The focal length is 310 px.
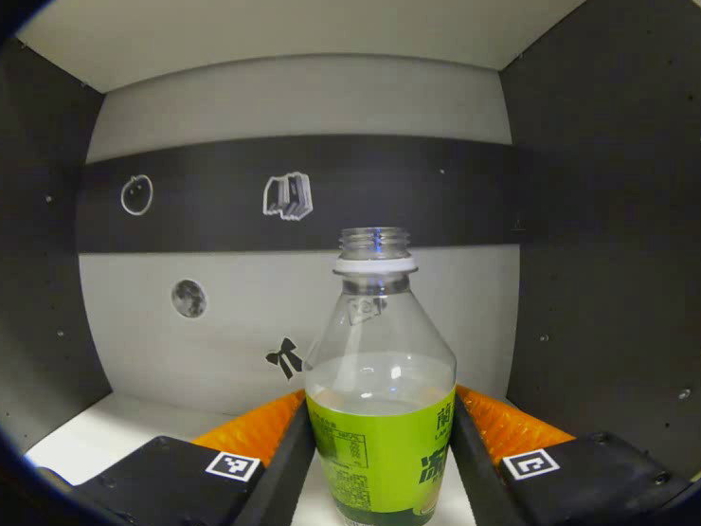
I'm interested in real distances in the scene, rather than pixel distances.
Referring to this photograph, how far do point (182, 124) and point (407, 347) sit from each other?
0.31m

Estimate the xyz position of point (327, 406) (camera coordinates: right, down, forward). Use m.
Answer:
(-0.010, 0.060, 0.101)

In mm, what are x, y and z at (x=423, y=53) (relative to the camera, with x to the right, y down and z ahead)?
(73, -256, 245)

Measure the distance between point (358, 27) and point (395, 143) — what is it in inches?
5.60

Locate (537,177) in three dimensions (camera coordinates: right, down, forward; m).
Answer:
(0.174, -0.090, 0.234)

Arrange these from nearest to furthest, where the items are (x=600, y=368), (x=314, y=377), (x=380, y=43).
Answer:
1. (x=314, y=377)
2. (x=600, y=368)
3. (x=380, y=43)

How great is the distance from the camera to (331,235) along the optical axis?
0.26 meters

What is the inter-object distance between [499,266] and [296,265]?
196mm

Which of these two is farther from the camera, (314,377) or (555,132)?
(555,132)

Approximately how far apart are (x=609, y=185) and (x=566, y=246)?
0.07 metres

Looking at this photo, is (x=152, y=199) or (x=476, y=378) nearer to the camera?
(x=152, y=199)

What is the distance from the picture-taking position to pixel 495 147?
266 millimetres

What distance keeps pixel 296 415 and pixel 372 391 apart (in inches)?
1.71

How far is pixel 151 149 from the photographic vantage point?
9.78 inches

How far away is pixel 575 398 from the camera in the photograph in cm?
17.5

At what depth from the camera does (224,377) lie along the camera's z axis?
27.3 centimetres

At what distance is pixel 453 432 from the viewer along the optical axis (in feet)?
0.36

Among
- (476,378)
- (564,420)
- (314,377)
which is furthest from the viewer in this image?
(476,378)

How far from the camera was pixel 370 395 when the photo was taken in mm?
96

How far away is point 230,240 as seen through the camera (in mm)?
260

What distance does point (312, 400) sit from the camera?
10.8 centimetres

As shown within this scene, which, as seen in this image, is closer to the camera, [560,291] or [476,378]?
[560,291]

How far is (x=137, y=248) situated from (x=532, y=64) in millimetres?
453
